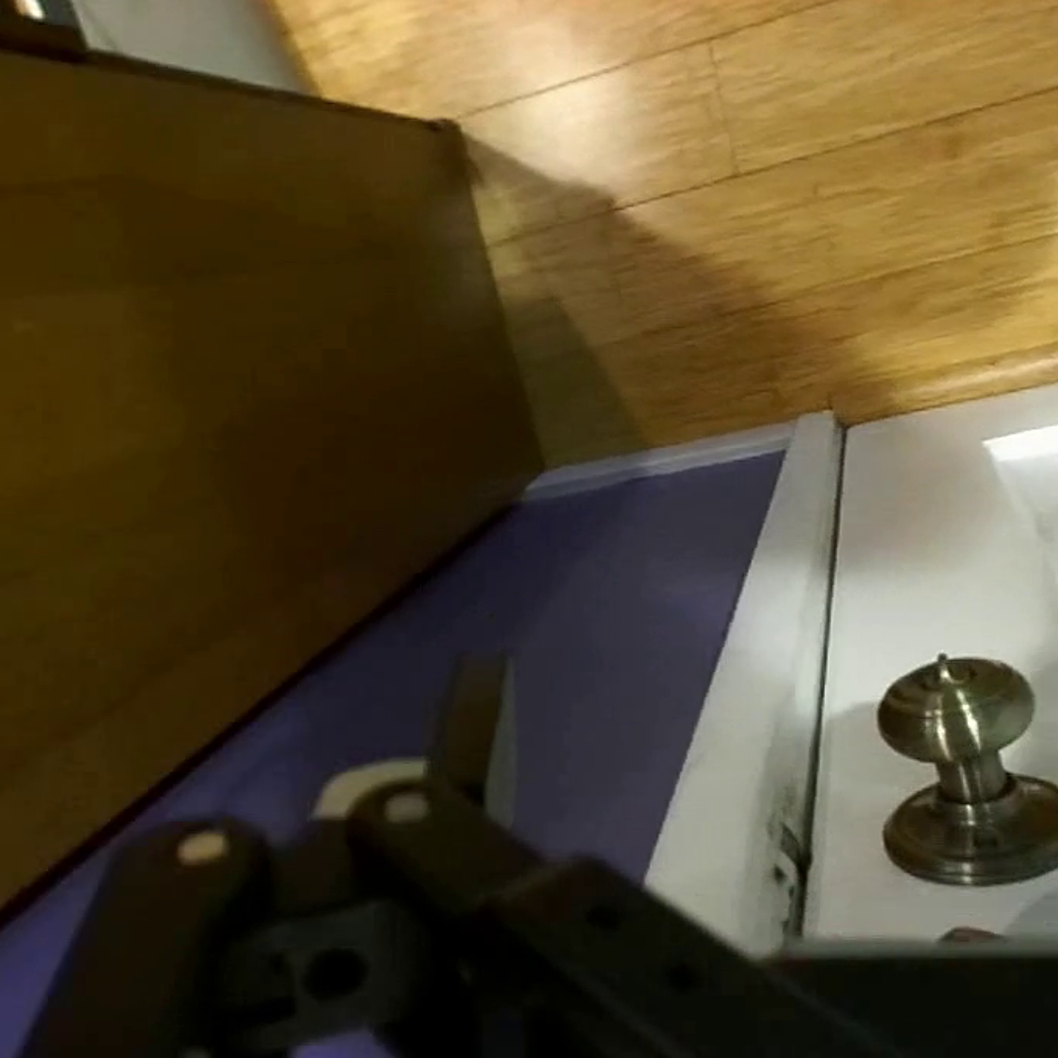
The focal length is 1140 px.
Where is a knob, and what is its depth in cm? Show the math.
Location: (993, 826)
Edge pixels: (915, 671), (1008, 880)
Apparent size = √((1008 - 915)² + (880 - 671)²) = 229 px
Physical size ≈ 7.2 cm
Depth = focal length · physical size / apparent size = 1140 · 7.2 / 229 = 35.8 cm
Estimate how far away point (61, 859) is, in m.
0.572
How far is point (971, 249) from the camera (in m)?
1.208
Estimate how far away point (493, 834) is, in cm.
11.1
